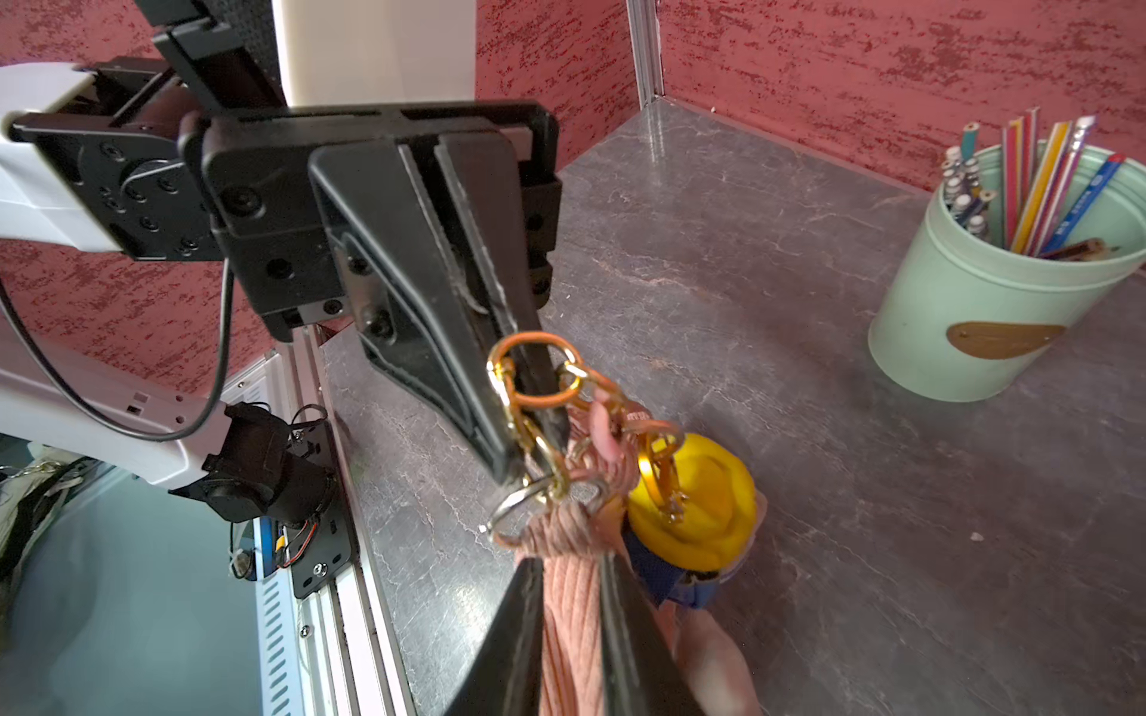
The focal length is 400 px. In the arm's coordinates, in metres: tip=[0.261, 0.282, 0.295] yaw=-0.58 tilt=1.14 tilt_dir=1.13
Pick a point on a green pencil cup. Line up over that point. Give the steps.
Green pencil cup: pixel (976, 306)
Where the gripper would land: (671, 649)
Offset right in the picture ≈ 0.235 m
Offset up in the picture ≈ 0.168 m
Picture right, in the arm's axes = (cos(yaw), sin(yaw)) = (cos(-0.58), sin(-0.58)) = (0.836, -0.548)
Picture up, in the arm's axes = (-sin(yaw), cos(yaw)) = (0.548, 0.836)
Move = offset right × picture right + offset up × picture up = 0.235 × (0.836, -0.548) + 0.168 × (0.548, 0.836) = (0.289, 0.012) m
New position = tip + move = (0.261, 0.282) + (0.289, 0.012) = (0.550, 0.294) m
Length of the move = √(0.289² + 0.012²) = 0.289 m
Lined up before the move (within 0.02 m)? 0.289 ≥ 0.02, so no
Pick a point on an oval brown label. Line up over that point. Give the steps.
Oval brown label: pixel (997, 341)
Where the gripper would land: (671, 649)
Offset right in the picture ≈ 0.252 m
Offset up in the picture ≈ 0.157 m
Picture right, in the arm's axes = (cos(yaw), sin(yaw)) = (cos(-0.58), sin(-0.58)) = (0.836, -0.548)
Picture up, in the arm's axes = (-sin(yaw), cos(yaw)) = (0.548, 0.836)
Move = offset right × picture right + offset up × picture up = 0.252 × (0.836, -0.548) + 0.157 × (0.548, 0.836) = (0.297, -0.007) m
New position = tip + move = (0.261, 0.282) + (0.297, -0.007) = (0.558, 0.275) m
Length of the move = √(0.297² + (-0.007)²) = 0.297 m
Lined up before the move (within 0.02 m)? 0.297 ≥ 0.02, so no
